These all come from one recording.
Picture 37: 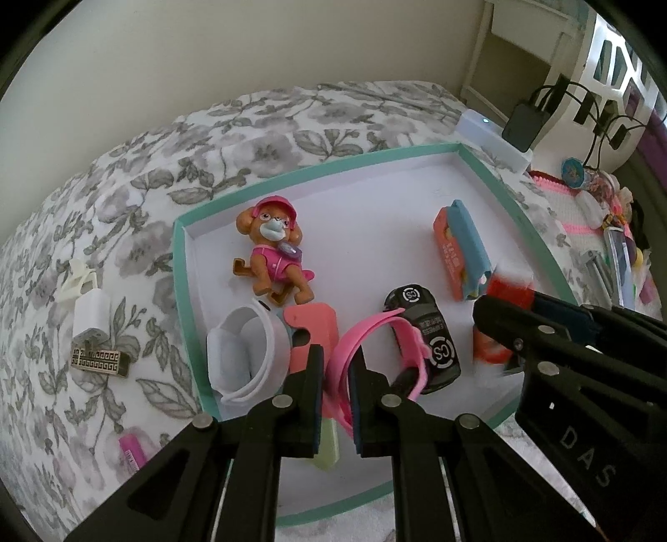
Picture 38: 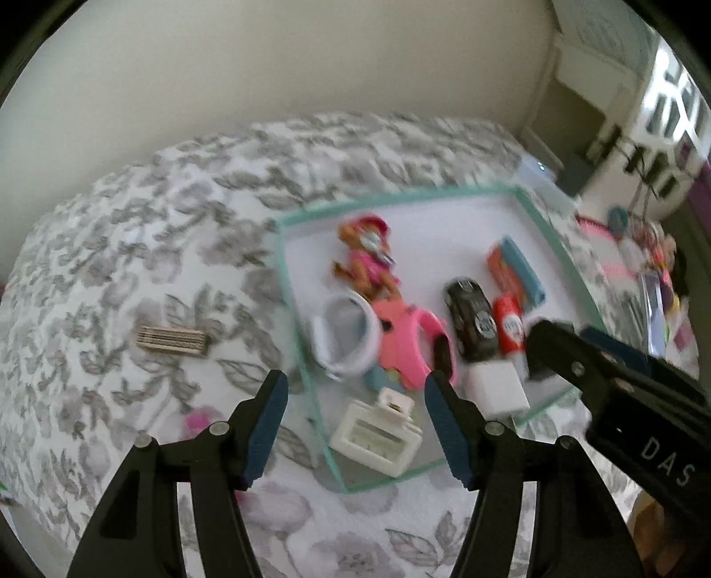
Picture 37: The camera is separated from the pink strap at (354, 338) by 111 mm.
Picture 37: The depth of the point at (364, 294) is 180 mm.
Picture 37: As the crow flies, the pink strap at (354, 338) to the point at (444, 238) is 115 mm.
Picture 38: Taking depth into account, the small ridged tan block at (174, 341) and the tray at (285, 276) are 116 mm apart.
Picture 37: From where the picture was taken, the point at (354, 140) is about 248 mm away.
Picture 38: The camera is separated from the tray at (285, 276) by 212 mm.
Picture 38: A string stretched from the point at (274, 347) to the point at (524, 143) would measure 672 mm.
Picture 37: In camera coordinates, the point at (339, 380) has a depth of 104 mm.
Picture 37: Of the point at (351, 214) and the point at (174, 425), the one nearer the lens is the point at (174, 425).
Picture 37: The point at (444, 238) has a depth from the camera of 177 mm.
